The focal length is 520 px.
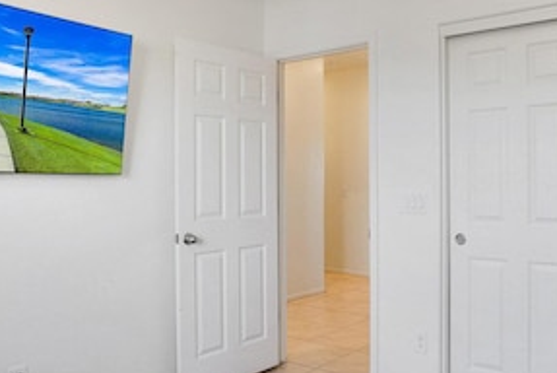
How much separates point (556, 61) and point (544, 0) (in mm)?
309

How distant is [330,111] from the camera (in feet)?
24.4

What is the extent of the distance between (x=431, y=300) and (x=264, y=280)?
1202 millimetres

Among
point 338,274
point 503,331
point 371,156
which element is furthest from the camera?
point 338,274

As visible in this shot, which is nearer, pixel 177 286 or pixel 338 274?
pixel 177 286

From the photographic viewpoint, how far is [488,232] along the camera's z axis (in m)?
2.75

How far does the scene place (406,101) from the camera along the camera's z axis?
300 centimetres

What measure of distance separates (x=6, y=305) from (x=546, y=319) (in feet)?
8.79

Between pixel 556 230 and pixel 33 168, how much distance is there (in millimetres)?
2626

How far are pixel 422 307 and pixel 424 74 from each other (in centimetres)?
136

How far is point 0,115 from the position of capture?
2.64 meters

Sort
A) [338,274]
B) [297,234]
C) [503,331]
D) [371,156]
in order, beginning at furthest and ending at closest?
[338,274] > [297,234] > [371,156] > [503,331]

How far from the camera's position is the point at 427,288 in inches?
115

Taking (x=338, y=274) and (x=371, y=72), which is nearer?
(x=371, y=72)

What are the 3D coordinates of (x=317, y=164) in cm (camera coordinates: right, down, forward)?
(52, -26, 631)

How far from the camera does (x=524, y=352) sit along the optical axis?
261 cm

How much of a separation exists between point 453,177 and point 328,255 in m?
4.69

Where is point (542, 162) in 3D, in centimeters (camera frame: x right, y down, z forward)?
(140, -13, 255)

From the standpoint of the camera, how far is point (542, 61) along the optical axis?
8.40 ft

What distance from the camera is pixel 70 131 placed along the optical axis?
2.87 m

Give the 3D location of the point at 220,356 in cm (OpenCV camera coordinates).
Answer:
(-34, 107, 336)

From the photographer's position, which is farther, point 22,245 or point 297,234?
point 297,234

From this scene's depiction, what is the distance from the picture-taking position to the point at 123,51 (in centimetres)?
303
